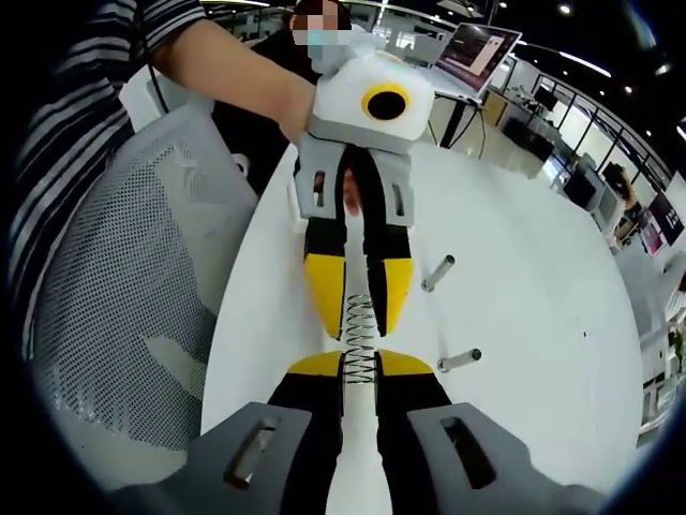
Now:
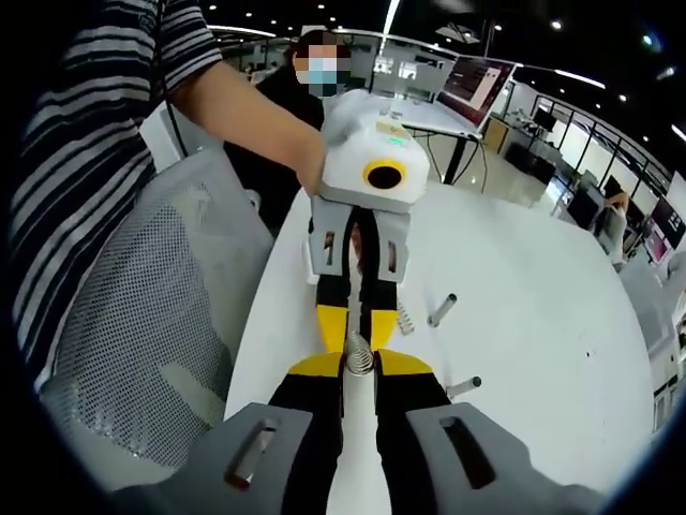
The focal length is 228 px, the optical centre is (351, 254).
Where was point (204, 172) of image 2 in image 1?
[183, 129]
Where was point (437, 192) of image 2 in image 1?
[434, 154]
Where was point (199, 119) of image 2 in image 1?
[180, 77]
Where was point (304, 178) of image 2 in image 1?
[290, 127]
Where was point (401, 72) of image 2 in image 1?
[399, 42]
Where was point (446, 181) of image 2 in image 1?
[442, 145]
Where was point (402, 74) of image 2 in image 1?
[400, 44]
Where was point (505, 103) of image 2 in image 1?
[505, 78]
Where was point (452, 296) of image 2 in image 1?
[450, 258]
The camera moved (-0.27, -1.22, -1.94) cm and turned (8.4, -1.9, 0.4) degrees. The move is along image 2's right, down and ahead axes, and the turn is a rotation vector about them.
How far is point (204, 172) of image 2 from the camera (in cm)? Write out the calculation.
Match in image 1: (183, 129)
Lens distortion: too large to triangulate
Depth ≈ 21.2 cm
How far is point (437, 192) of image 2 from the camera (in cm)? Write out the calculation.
Match in image 1: (434, 154)
Lens distortion: too large to triangulate
Depth ≈ 51.7 cm
